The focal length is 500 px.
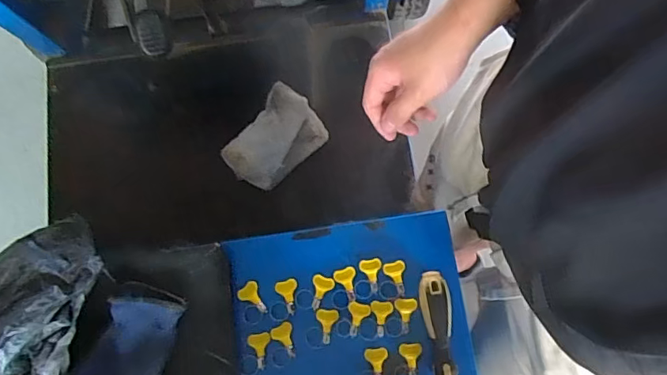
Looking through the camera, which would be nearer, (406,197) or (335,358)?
(335,358)

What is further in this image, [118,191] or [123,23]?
[123,23]

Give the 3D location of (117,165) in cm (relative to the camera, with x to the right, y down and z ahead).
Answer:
(-41.1, -4.1, 95.6)

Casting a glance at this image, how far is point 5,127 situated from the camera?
5.110 feet

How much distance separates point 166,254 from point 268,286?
11.8 centimetres

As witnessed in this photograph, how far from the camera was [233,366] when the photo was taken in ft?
1.733

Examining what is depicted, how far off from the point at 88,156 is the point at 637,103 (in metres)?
0.928

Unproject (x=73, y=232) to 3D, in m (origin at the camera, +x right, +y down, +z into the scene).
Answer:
(-0.271, 0.047, 0.525)

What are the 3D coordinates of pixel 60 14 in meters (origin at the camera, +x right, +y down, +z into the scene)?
(-0.552, -0.349, 1.016)

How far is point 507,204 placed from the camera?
0.403 meters

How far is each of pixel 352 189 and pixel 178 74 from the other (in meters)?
0.411

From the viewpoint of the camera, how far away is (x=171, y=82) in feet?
3.237

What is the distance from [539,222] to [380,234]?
23.6 centimetres

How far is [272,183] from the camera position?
912mm

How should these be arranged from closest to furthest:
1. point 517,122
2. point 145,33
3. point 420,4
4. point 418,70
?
point 517,122
point 418,70
point 145,33
point 420,4

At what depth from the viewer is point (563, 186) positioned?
32.4 centimetres

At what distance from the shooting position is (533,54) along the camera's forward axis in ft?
1.129

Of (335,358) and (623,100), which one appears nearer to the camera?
(623,100)

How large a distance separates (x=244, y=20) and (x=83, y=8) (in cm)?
33.7

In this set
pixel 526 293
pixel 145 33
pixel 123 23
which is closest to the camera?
pixel 526 293

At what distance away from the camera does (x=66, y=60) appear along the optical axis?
1025 millimetres

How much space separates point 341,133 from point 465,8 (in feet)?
1.918

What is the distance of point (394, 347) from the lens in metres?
0.549
